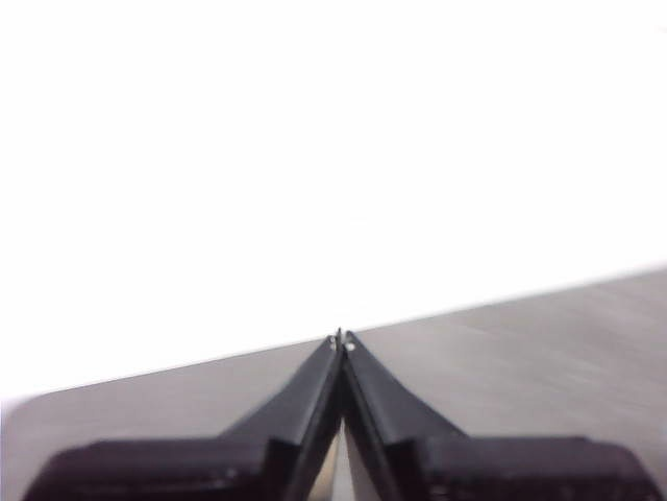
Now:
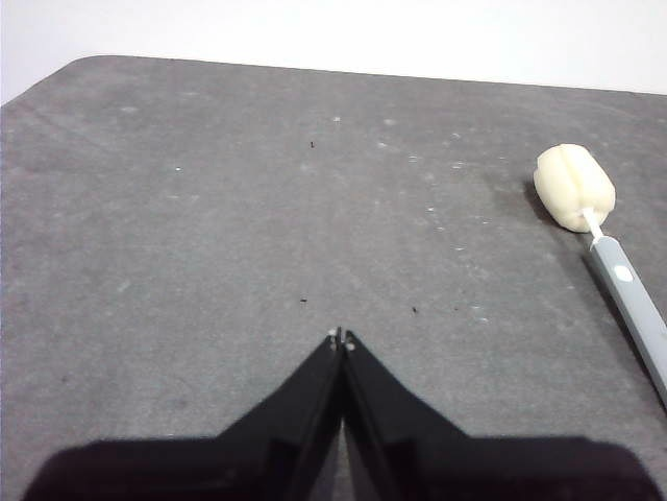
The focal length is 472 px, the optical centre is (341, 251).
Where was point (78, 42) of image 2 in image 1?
out of view
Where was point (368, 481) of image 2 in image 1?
on the gripper
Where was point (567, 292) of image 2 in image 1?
out of view
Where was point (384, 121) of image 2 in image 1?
hidden
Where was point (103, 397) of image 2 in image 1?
out of view
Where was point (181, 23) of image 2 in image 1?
[80, 357]
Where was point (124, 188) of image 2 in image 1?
out of view
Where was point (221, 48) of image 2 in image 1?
[120, 366]
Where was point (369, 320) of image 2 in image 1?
out of view
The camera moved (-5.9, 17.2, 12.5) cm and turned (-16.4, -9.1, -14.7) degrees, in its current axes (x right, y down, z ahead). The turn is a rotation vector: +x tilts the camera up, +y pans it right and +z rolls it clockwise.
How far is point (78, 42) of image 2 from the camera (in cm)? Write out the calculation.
Match in image 1: out of view, so can't triangulate
Depth ≈ 67.6 cm
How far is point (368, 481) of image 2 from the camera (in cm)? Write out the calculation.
Match in image 1: it moves with the camera, so can't triangulate
Depth ≈ 8.9 cm
